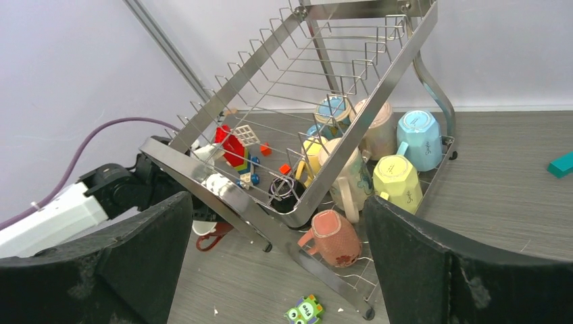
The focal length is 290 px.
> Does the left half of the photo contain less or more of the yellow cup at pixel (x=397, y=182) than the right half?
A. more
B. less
B
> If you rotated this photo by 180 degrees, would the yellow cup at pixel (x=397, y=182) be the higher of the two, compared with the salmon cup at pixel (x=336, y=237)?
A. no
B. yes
A
